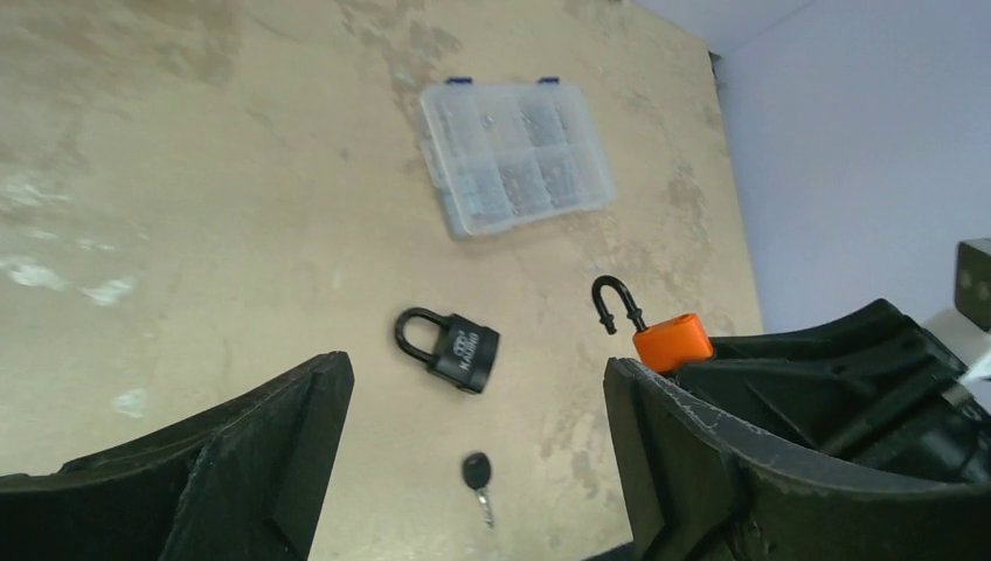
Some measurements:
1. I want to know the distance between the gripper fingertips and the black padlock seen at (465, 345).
~269 millimeters.
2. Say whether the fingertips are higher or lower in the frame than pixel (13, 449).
Higher.
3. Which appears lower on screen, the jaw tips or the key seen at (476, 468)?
The key seen at (476, 468).
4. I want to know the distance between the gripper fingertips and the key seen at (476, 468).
~302 millimeters.
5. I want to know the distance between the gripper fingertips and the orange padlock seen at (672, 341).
~193 millimeters.
